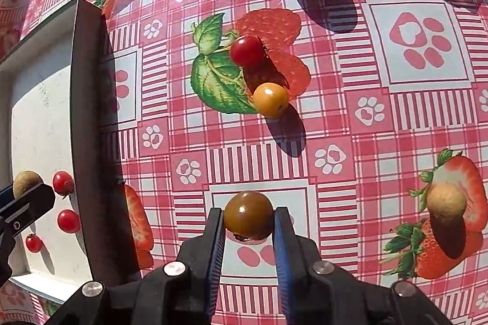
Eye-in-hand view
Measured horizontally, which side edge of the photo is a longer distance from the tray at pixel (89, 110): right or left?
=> right
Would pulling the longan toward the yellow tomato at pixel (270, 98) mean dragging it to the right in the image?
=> no
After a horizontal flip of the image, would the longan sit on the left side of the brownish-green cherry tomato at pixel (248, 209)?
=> yes
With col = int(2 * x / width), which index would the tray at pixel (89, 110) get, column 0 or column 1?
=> column 0
